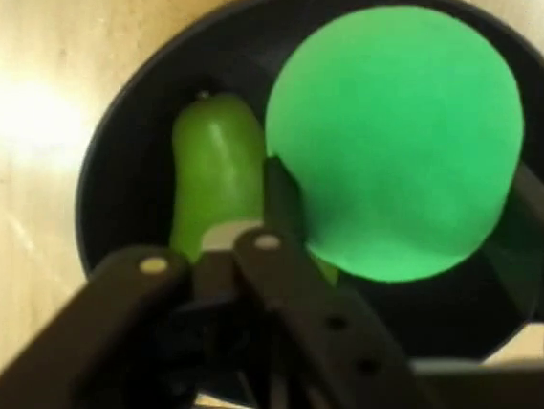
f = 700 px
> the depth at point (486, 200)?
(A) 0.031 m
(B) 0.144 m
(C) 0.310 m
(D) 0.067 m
(B) 0.144 m
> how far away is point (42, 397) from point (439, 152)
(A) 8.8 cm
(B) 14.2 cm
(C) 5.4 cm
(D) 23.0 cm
(A) 8.8 cm
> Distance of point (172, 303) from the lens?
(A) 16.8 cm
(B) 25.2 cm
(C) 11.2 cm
(C) 11.2 cm
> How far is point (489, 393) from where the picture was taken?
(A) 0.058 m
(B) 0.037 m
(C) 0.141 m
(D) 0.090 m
(D) 0.090 m
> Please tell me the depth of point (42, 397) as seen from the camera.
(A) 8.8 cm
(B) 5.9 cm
(A) 8.8 cm
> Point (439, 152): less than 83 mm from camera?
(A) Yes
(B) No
(B) No
